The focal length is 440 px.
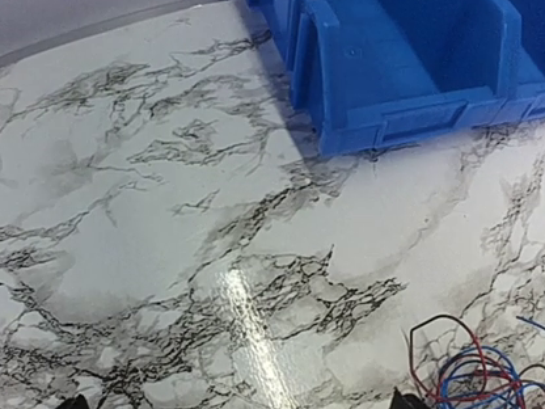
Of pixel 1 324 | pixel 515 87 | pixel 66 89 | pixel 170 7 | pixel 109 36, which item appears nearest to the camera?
pixel 1 324

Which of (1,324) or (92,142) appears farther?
(92,142)

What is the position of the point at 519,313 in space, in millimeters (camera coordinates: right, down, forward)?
(183, 81, 287)

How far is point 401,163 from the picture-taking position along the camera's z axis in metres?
0.339

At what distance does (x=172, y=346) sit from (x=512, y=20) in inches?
12.73

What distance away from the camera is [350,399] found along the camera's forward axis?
0.256m

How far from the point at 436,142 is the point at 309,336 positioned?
19.2 cm

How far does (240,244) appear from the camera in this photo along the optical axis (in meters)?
0.298

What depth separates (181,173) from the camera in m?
0.319

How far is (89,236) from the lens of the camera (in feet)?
0.955

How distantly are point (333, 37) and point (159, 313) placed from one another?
0.202 meters

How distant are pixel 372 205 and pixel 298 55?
4.69 inches

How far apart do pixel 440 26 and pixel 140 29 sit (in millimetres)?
275

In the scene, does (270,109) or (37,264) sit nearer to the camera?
(37,264)

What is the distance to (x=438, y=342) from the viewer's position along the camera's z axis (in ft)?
0.904

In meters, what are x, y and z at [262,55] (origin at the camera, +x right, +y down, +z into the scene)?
(-0.008, -0.132, 0.380)

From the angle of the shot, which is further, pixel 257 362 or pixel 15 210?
pixel 15 210

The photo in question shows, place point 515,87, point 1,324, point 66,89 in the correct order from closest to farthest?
point 1,324 → point 515,87 → point 66,89

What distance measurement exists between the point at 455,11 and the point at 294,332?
10.78 inches

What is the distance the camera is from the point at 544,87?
1.051ft

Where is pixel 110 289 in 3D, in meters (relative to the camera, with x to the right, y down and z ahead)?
(-0.106, 0.057, 0.276)

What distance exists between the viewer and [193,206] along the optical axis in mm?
308

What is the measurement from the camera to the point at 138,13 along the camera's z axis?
399mm
